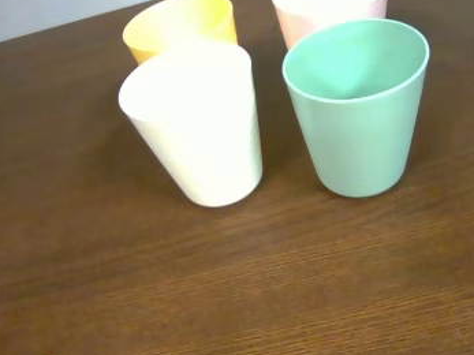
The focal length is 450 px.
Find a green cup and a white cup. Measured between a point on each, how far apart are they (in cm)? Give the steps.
Green cup: at (354, 67), depth: about 27.2 cm
White cup: at (187, 94), depth: about 28.1 cm
Gap in the image plane: about 10.5 cm
Depth gap = 28.1 - 27.2 = 0.9 cm
Total distance = sqrt(gap in the image plane^2 + depth gap^2) = sqrt(10.5^2 + 0.9^2) = 10.5 cm
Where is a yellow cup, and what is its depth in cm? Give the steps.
Pixel: (193, 15)
Opposite edges: (124, 36), (232, 14)
Apparent span = sqrt((232 - 124)^2 + (36 - 14)^2) = 110 px
True span: about 7.9 cm
Distance from the camera = focal length * true span / apparent span = 450 * 7.9 / 110 = 32.3 cm
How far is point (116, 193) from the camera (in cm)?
33.1
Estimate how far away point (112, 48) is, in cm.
48.4
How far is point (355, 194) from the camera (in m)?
0.278
